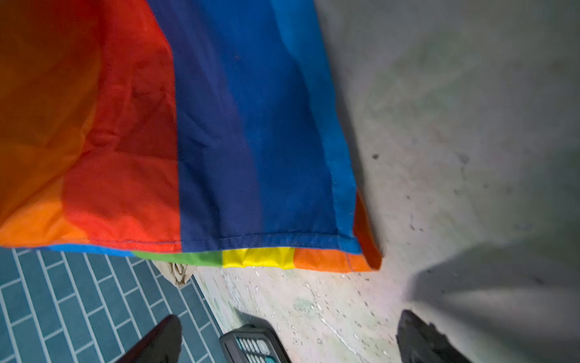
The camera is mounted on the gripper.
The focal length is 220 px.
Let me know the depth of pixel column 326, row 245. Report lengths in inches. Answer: roughly 4.4 inches
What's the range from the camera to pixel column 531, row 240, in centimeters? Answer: roughly 6.2 centimeters
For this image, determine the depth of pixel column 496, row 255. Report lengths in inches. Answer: roughly 2.7 inches
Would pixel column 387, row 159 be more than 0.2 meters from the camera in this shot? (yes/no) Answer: no
